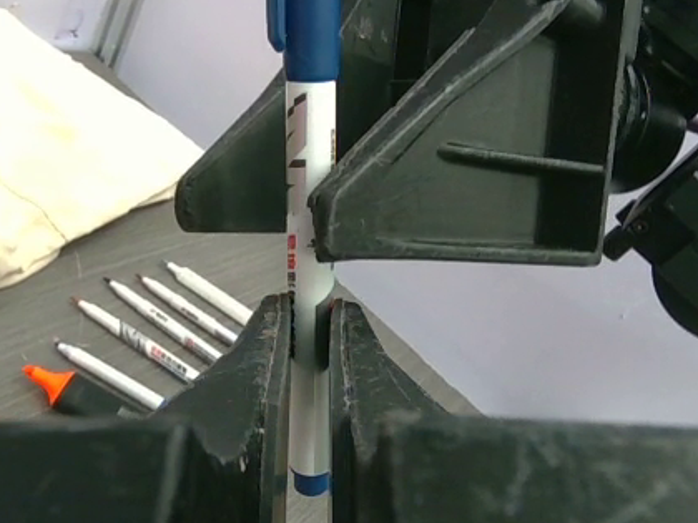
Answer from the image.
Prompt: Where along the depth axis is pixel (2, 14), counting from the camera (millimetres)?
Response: 612 mm

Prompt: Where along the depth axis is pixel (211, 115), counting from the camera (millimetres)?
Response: 763 mm

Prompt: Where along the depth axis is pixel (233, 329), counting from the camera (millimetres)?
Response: 520 mm

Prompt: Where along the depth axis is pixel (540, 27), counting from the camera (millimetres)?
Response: 144 mm

